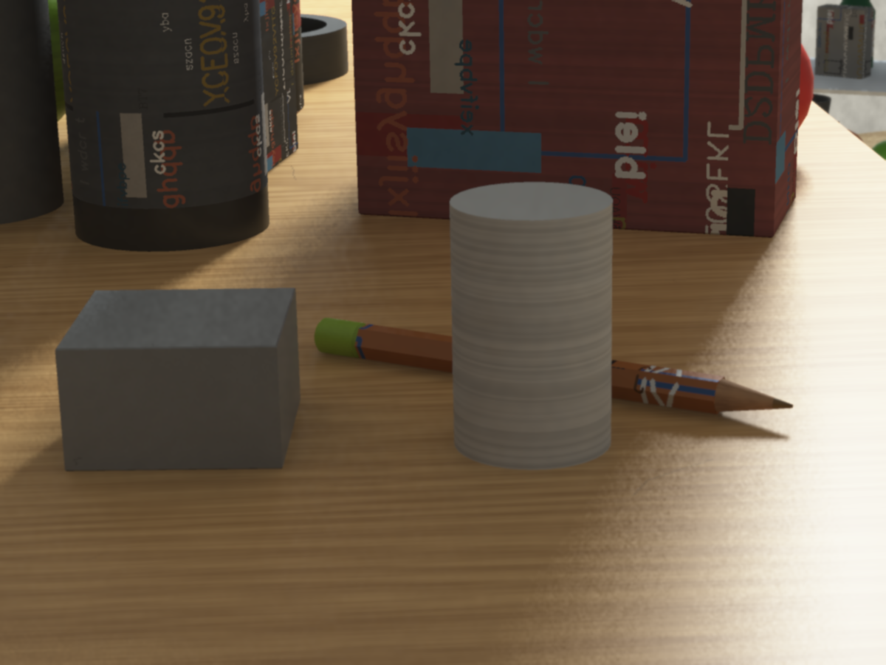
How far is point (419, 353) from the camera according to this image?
52.8cm

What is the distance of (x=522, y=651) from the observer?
369 millimetres

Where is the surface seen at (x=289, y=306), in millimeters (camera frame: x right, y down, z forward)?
(-39, -7, 485)

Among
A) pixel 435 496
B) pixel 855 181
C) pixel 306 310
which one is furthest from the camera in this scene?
pixel 855 181

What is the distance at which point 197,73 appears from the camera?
64.4cm

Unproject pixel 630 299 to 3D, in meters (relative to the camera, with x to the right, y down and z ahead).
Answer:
(0.058, -0.010, 0.593)

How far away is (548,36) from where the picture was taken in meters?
0.66

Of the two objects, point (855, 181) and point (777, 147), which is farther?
point (855, 181)

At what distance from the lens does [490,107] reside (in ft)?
2.22

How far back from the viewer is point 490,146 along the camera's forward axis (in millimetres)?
680

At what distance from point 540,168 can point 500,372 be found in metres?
0.23

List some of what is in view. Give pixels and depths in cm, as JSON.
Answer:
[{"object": "block", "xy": [179, 380], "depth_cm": 45.6}]

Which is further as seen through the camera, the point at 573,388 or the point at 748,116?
the point at 748,116

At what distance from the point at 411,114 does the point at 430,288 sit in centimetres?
9.9

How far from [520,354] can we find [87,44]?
25.7 centimetres

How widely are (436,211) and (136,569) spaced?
1.002 feet

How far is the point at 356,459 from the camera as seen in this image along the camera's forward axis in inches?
18.40

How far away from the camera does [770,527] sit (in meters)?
0.42
